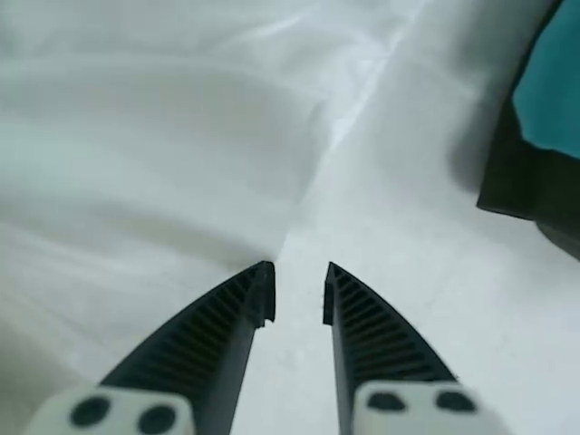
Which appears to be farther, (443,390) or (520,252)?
(520,252)

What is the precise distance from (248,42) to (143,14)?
32mm

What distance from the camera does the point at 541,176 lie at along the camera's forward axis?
0.116 meters

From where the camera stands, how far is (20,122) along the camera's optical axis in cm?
13.1

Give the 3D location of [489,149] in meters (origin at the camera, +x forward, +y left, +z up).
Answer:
(0.139, -0.065, 0.023)

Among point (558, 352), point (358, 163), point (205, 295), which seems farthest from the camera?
point (558, 352)

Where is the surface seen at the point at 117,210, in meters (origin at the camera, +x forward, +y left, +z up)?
(0.141, 0.062, 0.002)

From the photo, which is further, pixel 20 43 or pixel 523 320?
pixel 523 320

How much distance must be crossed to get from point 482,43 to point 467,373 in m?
0.127

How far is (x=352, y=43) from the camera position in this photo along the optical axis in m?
0.129

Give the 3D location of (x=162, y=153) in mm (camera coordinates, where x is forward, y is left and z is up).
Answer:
(136, 45, 21)

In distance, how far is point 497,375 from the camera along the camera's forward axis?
0.560 ft

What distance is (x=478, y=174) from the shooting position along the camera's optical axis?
5.66 inches

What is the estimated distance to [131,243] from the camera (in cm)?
14.5

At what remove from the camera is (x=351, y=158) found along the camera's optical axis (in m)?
0.140

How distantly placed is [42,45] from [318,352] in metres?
0.141

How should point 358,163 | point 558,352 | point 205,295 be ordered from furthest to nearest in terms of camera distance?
1. point 558,352
2. point 358,163
3. point 205,295

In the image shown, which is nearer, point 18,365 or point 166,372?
point 166,372

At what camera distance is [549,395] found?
17.5 cm

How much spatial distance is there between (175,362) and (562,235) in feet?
0.362

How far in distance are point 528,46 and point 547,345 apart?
0.117m

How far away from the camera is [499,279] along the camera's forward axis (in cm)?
15.7

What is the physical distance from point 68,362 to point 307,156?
0.396ft
